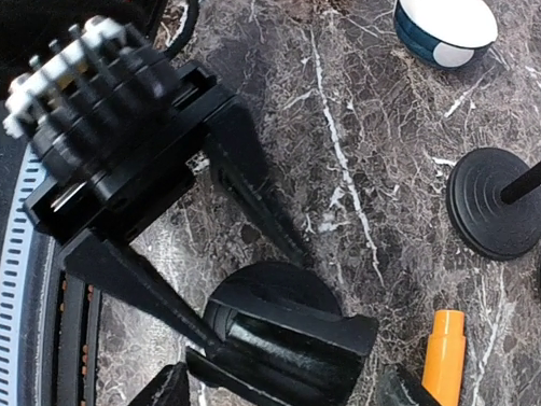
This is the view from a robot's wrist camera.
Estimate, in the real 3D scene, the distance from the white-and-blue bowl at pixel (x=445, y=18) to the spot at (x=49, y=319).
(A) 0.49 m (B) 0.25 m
(A) 0.49 m
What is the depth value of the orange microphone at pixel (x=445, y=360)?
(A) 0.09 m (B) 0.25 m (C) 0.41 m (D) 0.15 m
(B) 0.25 m
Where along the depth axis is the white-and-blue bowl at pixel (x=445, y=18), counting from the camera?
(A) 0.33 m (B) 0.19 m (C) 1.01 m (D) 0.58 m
(A) 0.33 m
